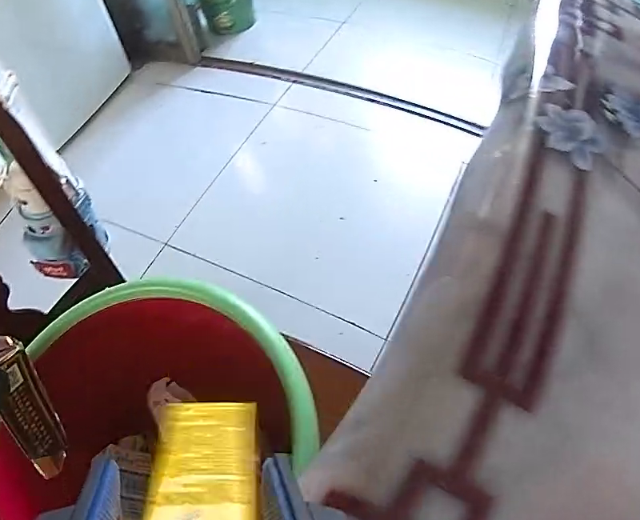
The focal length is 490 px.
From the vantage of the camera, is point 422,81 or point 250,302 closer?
point 250,302

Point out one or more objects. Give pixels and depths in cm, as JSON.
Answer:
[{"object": "patterned cloth", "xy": [595, 324], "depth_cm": 23.7}, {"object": "wrapper", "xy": [27, 404], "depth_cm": 17.1}, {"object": "bin", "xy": [275, 348], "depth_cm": 30.2}]

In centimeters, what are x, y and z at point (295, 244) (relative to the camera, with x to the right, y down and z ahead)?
(-5.8, -3.7, 118.4)

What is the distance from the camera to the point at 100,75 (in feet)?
4.924

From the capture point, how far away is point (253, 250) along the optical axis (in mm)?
1177

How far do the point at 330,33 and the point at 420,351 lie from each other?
5.732 ft

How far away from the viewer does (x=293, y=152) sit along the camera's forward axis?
136.4 centimetres

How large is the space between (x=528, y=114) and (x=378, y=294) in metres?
0.791

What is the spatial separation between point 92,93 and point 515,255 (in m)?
1.607

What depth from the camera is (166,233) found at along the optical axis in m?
1.224

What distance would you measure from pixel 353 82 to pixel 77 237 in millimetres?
1227

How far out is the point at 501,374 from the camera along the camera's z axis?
0.732 feet

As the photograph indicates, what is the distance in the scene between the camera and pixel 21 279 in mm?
1157

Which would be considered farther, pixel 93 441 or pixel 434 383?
pixel 93 441

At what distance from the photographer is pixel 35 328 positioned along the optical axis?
0.507 meters

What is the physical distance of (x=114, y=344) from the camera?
0.363 meters

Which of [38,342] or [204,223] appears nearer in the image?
[38,342]

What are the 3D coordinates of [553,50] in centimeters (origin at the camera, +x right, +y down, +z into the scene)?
(22.0, -19.2, 38.2)
